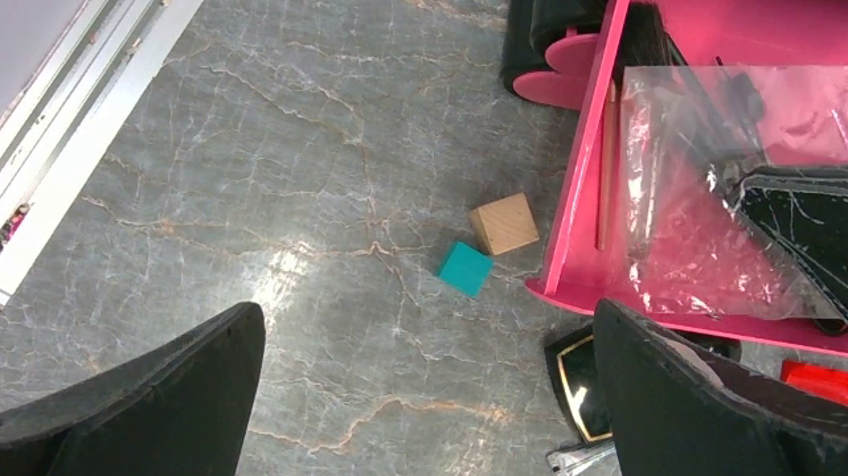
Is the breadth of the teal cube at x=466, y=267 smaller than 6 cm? Yes
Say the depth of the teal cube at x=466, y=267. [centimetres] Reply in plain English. The teal cube at x=466, y=267 appears at a camera distance of 33.8 cm.
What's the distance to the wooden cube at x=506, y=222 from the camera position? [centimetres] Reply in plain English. Measured from the camera, the wooden cube at x=506, y=222 is 33.7 cm away.
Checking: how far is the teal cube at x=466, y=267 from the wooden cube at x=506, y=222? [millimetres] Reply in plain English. The Euclidean distance from the teal cube at x=466, y=267 to the wooden cube at x=506, y=222 measures 35 mm.
